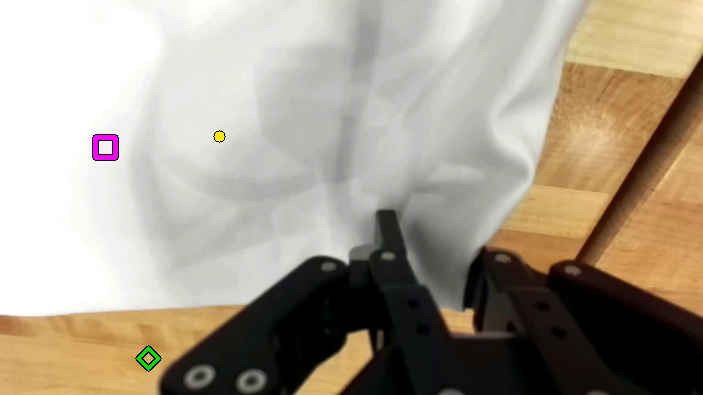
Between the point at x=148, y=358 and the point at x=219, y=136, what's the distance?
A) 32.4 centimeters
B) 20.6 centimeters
B

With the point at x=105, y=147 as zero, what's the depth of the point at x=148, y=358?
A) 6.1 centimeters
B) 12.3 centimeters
B

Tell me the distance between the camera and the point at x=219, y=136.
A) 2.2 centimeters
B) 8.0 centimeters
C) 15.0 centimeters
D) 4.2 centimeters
C

